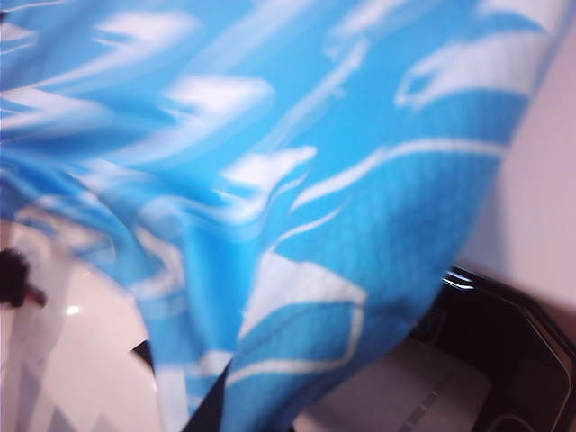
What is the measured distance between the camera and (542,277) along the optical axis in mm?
181

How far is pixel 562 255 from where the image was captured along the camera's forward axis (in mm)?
176

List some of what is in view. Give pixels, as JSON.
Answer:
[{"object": "cloth", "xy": [297, 226]}]
